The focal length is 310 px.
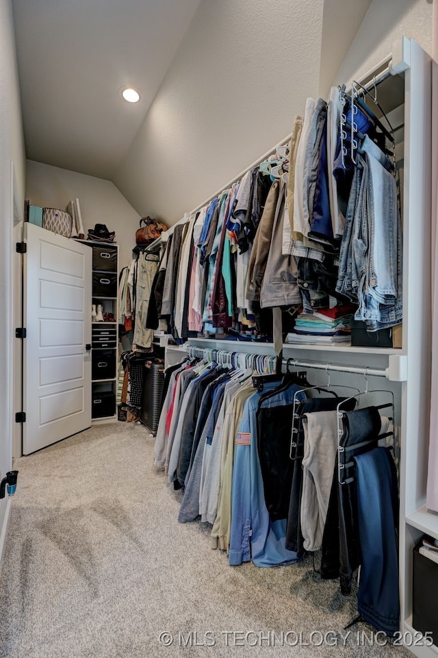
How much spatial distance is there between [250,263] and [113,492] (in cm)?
183

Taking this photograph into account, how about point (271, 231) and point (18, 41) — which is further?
point (18, 41)

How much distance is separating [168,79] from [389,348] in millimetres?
2445

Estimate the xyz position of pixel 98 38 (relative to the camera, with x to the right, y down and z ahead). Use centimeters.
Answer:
(-80, -192, 201)

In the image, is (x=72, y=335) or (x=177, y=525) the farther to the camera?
(x=72, y=335)

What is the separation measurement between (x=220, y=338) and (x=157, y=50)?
2009mm

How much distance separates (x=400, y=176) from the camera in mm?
1247

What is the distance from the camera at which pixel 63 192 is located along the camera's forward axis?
12.1 feet

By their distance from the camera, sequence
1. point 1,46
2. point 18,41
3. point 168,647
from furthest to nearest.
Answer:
point 18,41 > point 1,46 > point 168,647

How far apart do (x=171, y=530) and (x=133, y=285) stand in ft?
8.34

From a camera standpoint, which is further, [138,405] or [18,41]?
[138,405]

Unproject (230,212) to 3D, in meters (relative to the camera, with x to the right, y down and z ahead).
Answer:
(0.06, -0.62, 1.62)

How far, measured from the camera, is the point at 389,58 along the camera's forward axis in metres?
1.09

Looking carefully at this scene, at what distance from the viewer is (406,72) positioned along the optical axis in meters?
1.07

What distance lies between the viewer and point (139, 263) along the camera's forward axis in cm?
340

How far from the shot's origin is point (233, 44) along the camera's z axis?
174 centimetres

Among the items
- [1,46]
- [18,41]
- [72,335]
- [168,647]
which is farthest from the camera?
[72,335]

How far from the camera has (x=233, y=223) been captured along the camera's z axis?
4.96 ft

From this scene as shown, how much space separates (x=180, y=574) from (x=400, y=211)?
1.81 meters

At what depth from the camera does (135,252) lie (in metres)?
4.02

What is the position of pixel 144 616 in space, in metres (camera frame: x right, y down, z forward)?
(-0.29, 1.13, 1.20)

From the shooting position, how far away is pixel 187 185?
113 inches

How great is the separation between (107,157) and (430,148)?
3276 millimetres
